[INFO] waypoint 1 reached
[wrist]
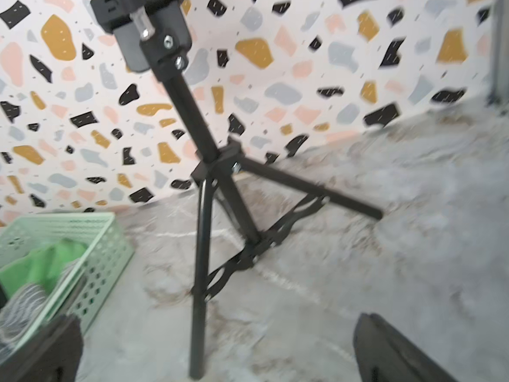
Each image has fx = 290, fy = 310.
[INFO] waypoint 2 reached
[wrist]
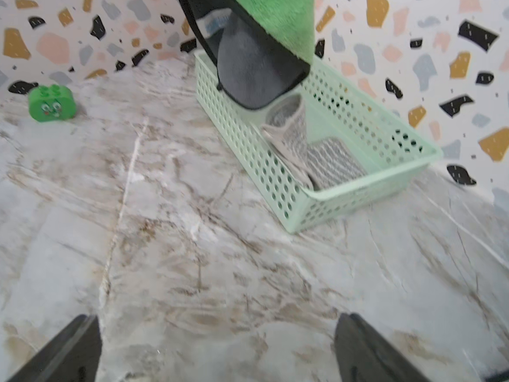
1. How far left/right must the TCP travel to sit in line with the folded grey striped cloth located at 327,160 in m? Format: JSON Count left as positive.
{"left_m": -0.166}
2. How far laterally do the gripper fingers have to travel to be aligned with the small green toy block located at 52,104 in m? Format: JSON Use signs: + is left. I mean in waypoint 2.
{"left_m": 0.252}
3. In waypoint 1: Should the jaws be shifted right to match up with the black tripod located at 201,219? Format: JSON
{"estimate": false}
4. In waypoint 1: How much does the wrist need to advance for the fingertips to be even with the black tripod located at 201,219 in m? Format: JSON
{"estimate_m": 0.188}
